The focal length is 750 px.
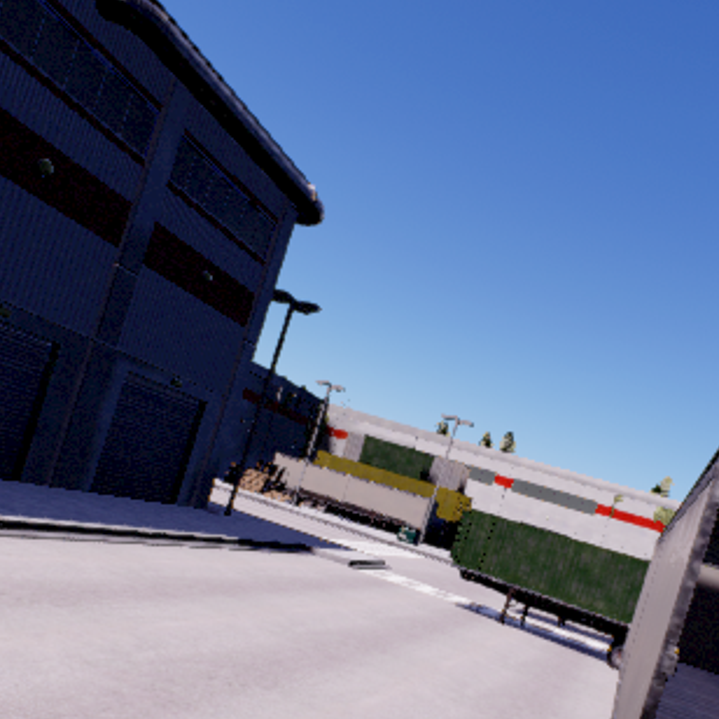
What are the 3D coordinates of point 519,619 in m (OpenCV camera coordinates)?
(6.32, 10.31, 27.60)

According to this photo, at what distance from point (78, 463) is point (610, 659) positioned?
18.5 m

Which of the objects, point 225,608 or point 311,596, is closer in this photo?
point 225,608

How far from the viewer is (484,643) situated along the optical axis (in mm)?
19520

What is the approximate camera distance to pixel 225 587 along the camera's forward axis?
56.5 feet

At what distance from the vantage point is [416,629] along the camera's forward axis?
18.7 m

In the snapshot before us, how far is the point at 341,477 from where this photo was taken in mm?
66280

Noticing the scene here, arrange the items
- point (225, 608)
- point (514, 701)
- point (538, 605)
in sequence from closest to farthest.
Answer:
point (514, 701) < point (225, 608) < point (538, 605)

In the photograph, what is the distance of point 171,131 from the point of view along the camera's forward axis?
2728cm

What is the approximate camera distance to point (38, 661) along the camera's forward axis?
29.5 feet

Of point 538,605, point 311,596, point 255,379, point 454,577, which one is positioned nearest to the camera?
point 311,596

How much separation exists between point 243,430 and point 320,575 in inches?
1889

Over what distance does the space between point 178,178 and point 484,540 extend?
16.4 m

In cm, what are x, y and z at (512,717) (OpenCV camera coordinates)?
(271, 639, 1213)

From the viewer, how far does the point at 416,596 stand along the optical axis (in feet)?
84.3

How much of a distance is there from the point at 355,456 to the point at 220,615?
60.0m

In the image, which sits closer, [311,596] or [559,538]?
[311,596]

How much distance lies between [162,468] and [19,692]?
23103 mm

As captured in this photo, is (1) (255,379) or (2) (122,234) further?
(1) (255,379)

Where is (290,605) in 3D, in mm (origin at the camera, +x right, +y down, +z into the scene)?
(-1606, 5870, 17134)

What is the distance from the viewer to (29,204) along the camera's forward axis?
75.6ft

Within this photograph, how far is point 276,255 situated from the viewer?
3416 centimetres

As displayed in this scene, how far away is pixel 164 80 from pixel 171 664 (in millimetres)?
21215
